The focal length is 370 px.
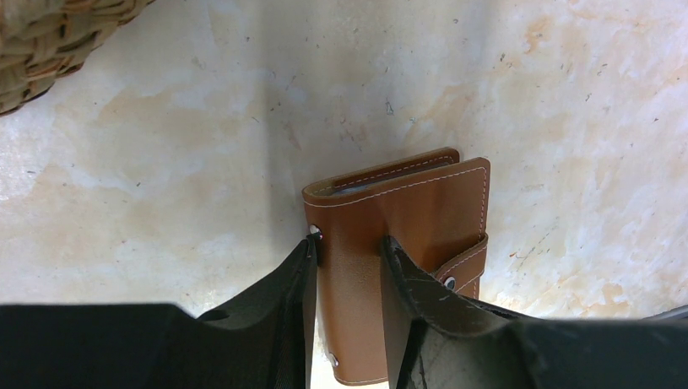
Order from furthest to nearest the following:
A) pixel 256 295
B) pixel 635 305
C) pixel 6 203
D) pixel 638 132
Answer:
pixel 635 305, pixel 638 132, pixel 6 203, pixel 256 295

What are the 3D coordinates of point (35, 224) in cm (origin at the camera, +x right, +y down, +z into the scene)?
(-9.6, 1.0, 11.4)

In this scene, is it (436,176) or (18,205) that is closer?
(18,205)

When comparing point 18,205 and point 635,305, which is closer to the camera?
point 18,205

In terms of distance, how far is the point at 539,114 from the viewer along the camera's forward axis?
0.169 m

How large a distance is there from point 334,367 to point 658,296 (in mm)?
292

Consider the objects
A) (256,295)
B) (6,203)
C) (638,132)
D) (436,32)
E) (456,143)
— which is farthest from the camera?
(638,132)

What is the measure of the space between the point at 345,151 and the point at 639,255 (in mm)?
249

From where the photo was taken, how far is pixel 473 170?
0.491ft

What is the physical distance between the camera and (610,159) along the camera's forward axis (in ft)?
0.660

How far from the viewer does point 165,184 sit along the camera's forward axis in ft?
0.401

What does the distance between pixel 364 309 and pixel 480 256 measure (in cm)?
6.0

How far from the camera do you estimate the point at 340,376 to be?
175 millimetres

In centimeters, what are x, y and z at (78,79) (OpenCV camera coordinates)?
(-7.5, -3.2, 10.3)

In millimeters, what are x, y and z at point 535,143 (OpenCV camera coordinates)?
(93, -25, 175)

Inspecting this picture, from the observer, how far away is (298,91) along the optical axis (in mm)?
126

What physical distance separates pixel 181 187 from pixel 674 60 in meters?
0.245

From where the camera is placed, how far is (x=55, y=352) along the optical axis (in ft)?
0.103

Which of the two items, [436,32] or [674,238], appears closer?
[436,32]

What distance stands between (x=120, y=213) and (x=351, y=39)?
0.097m

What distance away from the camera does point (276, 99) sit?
4.89 inches

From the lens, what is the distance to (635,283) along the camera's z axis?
27.1 centimetres

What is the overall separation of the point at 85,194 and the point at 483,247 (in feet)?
0.514
